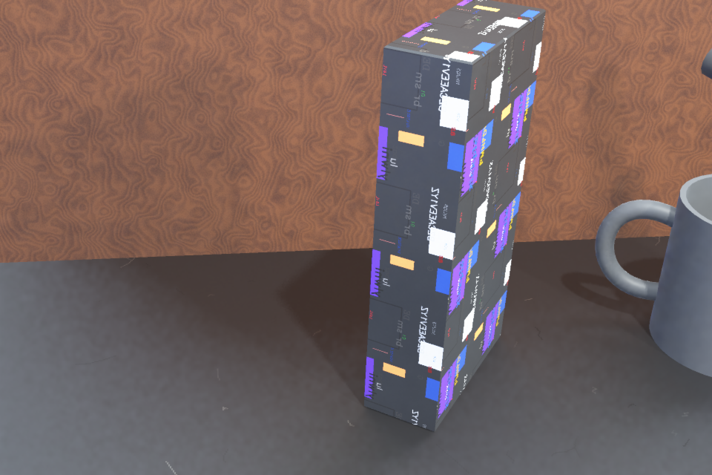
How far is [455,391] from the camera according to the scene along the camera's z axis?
0.440 m

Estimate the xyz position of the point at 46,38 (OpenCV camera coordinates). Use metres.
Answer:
(-0.192, -0.123, 0.577)

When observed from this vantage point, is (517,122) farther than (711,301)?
No

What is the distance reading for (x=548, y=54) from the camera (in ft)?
2.074

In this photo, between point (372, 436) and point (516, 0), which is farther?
point (516, 0)

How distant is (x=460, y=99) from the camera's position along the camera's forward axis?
349mm

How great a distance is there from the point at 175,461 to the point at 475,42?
0.217 meters

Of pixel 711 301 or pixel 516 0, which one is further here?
pixel 516 0

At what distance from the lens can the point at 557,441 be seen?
424 mm

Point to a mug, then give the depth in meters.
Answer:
(680, 272), 0.468 meters

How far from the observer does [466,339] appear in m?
0.435

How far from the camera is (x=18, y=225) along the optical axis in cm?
63.5

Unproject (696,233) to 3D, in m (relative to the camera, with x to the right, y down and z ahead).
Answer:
(0.166, -0.002, 0.452)

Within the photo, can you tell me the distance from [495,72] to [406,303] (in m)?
0.105

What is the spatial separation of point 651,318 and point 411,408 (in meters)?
0.160

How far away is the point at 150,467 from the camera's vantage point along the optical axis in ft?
1.311

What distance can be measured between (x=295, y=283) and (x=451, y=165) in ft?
0.633

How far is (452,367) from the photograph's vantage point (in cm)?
42.4
